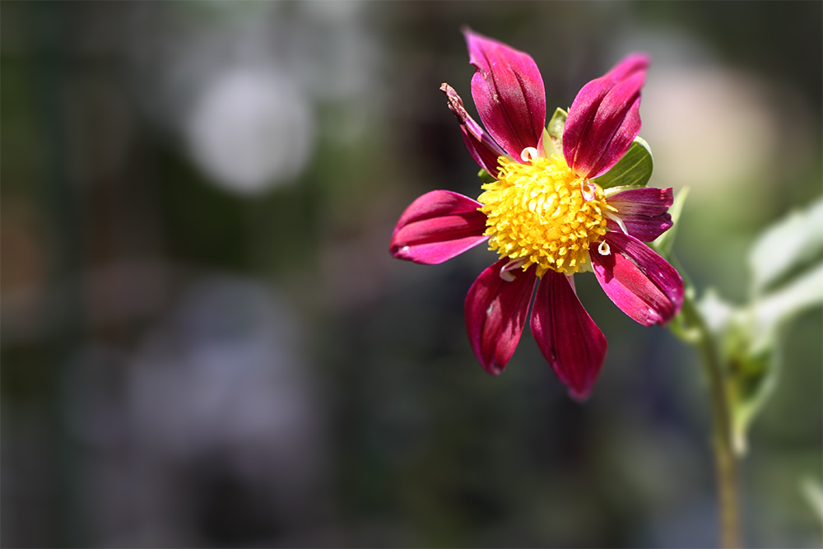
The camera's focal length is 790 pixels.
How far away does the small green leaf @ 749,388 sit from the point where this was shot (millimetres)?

173 millimetres

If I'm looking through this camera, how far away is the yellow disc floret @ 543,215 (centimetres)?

13.8 centimetres

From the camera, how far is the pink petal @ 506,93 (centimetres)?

14.0 centimetres

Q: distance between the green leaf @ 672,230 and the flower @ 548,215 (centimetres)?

2.1 centimetres

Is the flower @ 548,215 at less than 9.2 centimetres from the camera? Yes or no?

no

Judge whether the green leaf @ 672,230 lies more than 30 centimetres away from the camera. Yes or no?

no

